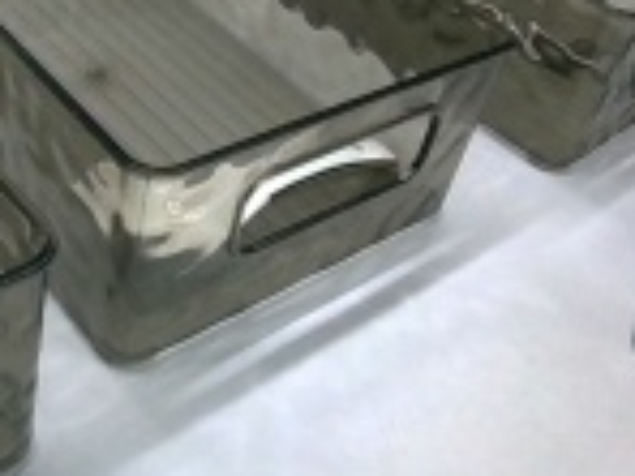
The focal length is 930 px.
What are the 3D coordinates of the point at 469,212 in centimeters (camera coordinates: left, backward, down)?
(-5.7, -36.3, -1.0)

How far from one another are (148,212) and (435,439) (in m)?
0.112

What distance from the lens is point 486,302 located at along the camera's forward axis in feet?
1.080

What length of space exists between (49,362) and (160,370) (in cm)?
3.2

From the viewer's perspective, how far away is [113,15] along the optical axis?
1.340ft

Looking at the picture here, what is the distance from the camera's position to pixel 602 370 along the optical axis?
318 millimetres

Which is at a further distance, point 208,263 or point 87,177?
point 208,263

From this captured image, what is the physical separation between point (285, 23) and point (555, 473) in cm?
20.6

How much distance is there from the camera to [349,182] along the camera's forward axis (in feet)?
1.069

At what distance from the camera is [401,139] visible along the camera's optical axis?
0.322 meters

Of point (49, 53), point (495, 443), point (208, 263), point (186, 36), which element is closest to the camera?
point (208, 263)

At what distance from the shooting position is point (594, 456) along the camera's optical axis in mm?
291

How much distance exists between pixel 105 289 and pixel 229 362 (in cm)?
4.8

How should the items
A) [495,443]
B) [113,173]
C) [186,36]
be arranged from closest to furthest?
[113,173] < [495,443] < [186,36]

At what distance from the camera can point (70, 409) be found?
0.259 m

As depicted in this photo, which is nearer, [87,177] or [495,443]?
[87,177]

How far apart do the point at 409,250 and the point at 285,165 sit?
3.88 inches

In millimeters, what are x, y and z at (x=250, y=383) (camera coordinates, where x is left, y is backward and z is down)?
(20, -280, 43)

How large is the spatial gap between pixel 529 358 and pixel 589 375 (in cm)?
1.9

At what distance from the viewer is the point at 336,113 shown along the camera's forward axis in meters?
0.255

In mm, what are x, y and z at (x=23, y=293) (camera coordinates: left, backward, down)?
(62, -194, 12)

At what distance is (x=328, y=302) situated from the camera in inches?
12.27

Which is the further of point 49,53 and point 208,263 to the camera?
point 49,53
